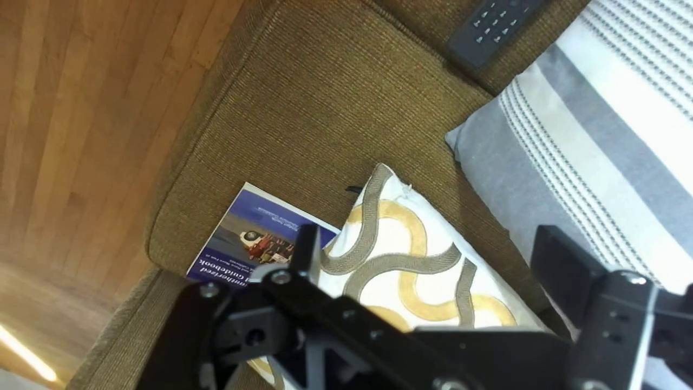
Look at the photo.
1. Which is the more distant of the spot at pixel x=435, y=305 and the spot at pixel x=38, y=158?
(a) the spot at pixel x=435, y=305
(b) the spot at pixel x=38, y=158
(b)
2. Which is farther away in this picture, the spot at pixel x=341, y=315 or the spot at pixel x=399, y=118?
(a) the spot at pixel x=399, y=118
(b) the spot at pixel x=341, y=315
(a)
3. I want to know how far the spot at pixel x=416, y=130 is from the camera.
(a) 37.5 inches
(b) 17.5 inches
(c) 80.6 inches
(b)
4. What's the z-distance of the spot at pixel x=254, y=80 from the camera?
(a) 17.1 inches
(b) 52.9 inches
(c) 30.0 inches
(a)
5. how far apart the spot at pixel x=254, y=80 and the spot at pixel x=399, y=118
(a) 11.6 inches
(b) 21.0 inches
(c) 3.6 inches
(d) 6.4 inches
(d)
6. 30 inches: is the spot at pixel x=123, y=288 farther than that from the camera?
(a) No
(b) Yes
(b)
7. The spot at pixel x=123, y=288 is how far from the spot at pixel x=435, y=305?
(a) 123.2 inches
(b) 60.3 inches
(b)
